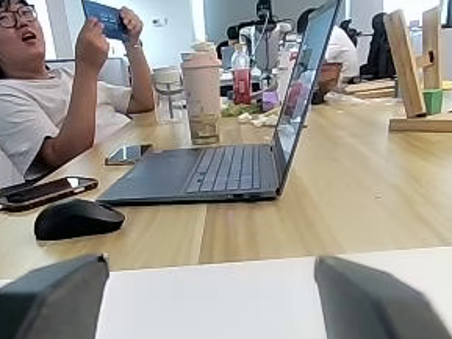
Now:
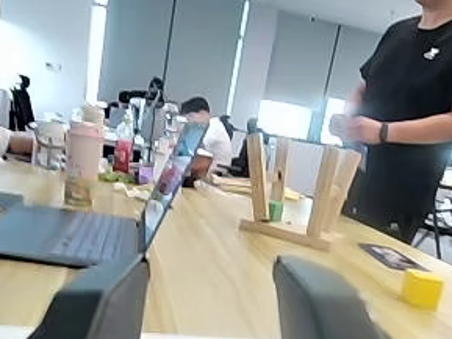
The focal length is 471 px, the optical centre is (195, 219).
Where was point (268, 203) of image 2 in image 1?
[422, 94]
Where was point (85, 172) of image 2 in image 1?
[207, 107]
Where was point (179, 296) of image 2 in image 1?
[335, 212]
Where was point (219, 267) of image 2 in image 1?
[377, 175]
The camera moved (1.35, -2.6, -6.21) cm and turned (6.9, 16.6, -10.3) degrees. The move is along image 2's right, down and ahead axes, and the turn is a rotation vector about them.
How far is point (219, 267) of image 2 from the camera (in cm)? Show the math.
In image 1: (377, 175)
Lens distortion: small
Without the rotation = (377, 175) rotated by (-6.9, -16.6, 10.3) degrees = (232, 252)
Disparity in y = 252 - 267 = -15 px
Pixels from centre = 252 - 219 = 33 px
Depth = (focal length × move down - pixels from centre × move ahead) / disparity = (471 × (-2.6) - 33 × (-6.21)) / (-15) = (-1224.6 - (-204.93)) / (-15) = -1019.67 / (-15) = 68.0 cm
